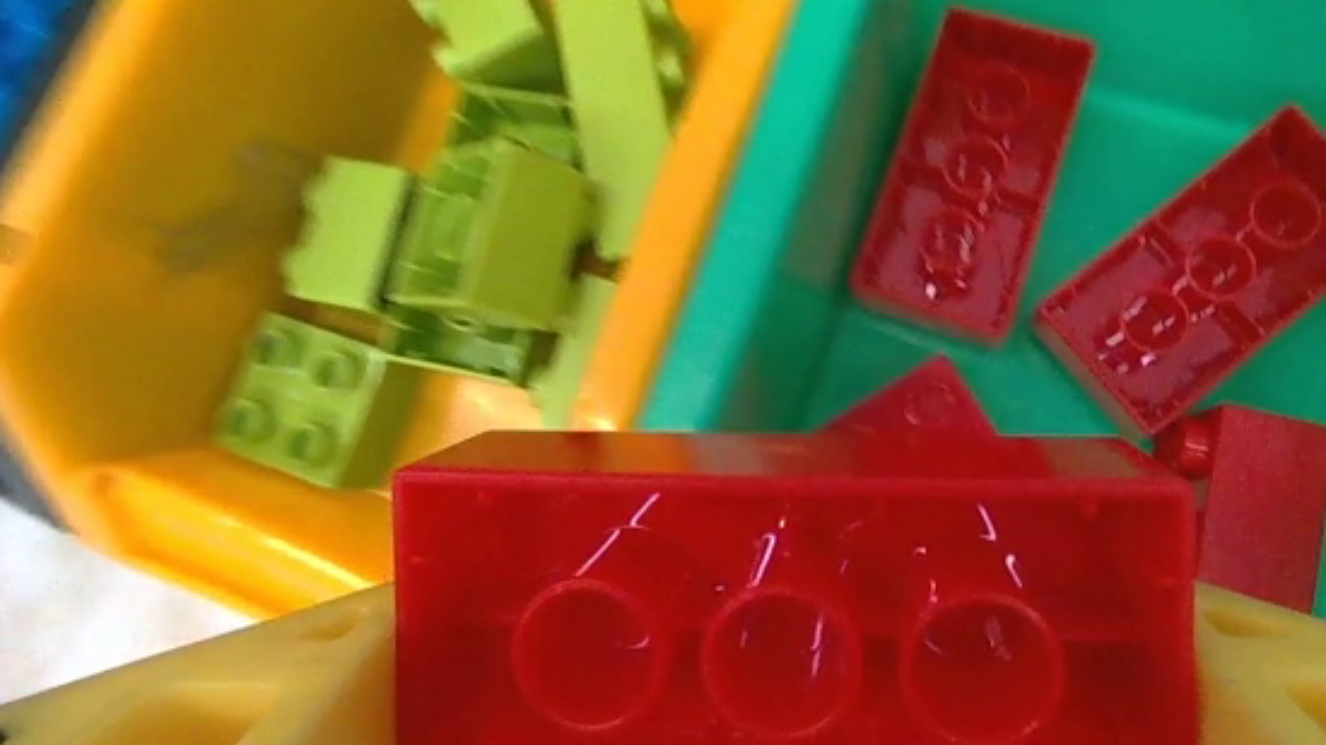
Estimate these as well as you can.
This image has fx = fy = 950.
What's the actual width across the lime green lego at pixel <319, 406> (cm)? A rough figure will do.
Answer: 4 cm
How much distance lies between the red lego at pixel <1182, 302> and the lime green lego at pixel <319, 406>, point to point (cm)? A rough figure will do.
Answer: 18 cm
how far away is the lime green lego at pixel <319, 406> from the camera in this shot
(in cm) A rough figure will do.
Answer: 20 cm
